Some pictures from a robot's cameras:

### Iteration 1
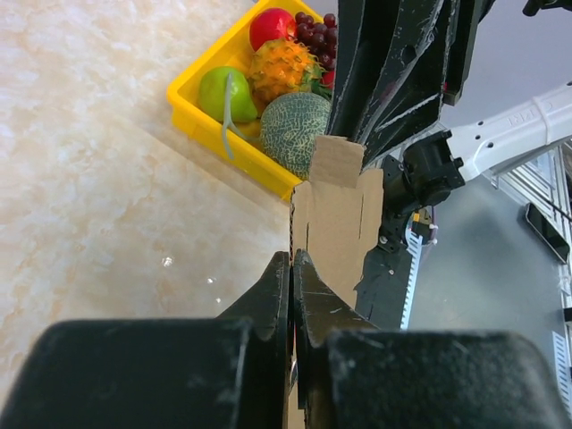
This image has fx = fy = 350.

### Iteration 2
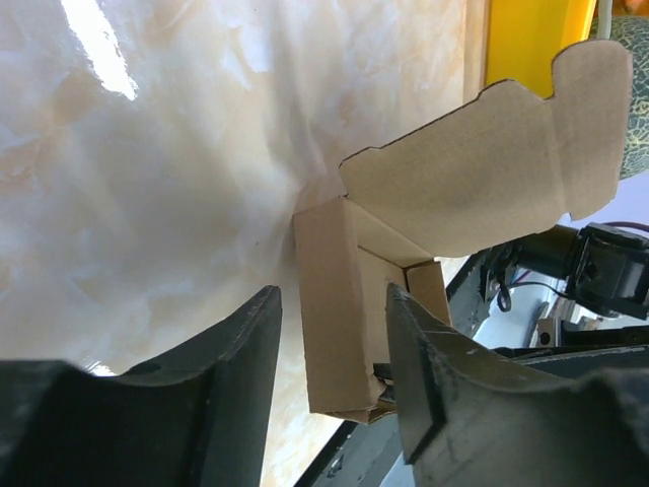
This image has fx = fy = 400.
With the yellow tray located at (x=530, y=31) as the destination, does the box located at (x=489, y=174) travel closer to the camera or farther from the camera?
farther

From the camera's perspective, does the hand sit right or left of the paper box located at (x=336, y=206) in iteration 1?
left

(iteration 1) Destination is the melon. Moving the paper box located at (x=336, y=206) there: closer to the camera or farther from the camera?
farther

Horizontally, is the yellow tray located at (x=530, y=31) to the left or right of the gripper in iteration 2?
right

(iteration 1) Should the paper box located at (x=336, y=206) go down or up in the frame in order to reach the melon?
up

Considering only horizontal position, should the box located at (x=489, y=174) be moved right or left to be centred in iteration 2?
left

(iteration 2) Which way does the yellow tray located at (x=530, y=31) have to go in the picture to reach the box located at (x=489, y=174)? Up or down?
down

